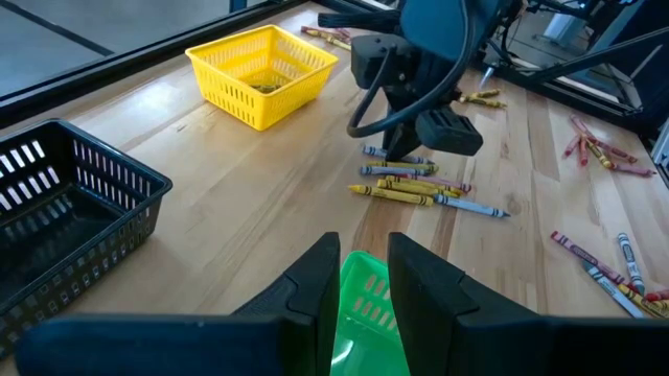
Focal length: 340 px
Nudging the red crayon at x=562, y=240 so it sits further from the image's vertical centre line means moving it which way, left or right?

right

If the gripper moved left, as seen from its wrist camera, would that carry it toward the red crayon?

no

